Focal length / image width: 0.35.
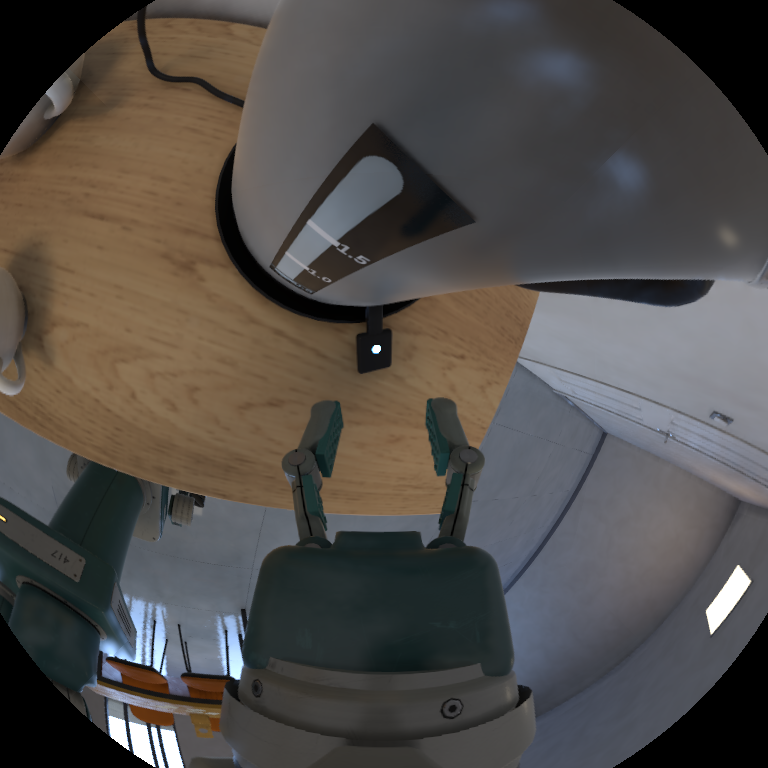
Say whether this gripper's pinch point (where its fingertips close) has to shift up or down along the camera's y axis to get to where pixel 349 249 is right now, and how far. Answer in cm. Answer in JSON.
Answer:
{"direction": "up", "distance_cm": 5.4}

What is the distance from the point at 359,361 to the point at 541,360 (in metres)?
1.253

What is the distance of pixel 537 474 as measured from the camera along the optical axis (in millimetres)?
2223

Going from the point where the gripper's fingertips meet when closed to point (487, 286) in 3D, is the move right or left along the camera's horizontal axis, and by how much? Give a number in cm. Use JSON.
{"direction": "right", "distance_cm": 3.3}

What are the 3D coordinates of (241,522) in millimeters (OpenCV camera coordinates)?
(-676, 657, 1037)

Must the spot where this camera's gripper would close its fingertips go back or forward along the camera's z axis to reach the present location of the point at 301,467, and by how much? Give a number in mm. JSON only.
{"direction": "back", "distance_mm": 31}

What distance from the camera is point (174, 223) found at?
0.119 metres

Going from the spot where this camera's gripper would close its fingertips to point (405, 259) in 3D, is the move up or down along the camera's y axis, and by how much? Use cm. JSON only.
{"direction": "up", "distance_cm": 5.0}

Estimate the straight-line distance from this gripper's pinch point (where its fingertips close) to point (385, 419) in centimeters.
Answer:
12.0

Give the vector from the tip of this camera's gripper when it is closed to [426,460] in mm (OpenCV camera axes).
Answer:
(46, 63, 159)

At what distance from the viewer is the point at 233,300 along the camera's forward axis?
0.512 ft

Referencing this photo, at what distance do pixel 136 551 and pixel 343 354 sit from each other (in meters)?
1.676

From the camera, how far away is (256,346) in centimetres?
17.2

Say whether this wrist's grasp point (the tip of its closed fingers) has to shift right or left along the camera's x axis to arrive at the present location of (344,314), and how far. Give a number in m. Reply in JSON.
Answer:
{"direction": "left", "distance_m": 0.026}

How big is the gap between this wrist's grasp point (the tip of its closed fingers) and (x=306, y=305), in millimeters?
95

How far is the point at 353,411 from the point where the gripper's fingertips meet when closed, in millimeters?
106

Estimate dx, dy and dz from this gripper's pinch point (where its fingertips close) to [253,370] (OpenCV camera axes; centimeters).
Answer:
(-9.3, -2.8, 5.7)

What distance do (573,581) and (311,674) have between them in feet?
16.286

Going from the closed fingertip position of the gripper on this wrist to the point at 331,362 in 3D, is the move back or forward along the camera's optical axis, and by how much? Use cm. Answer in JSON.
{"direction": "forward", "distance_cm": 8.2}

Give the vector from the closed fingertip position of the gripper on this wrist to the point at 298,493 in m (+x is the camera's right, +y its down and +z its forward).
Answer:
(-0.028, 0.017, -0.039)
